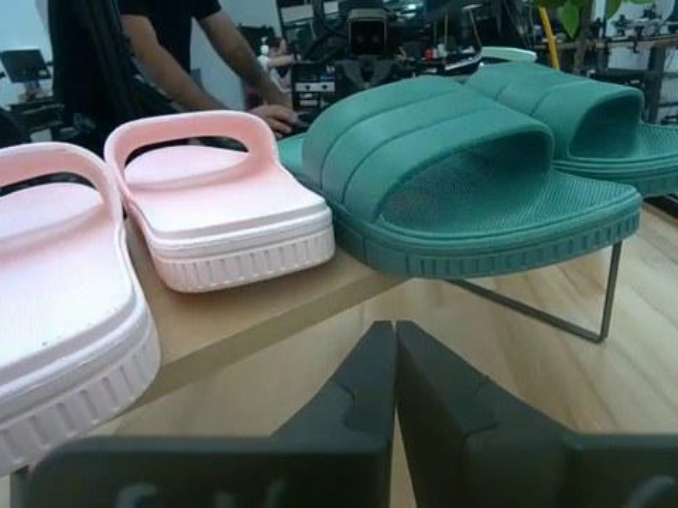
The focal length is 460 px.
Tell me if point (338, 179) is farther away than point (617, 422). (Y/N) N
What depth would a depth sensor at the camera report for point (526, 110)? Its depth is about 9.2 in.
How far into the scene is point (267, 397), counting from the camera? Around 13.7 in.
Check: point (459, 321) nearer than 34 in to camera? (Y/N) Y
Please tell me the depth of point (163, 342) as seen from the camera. Maybe 6.4 in.
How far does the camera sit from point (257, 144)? That's 11.2 in.
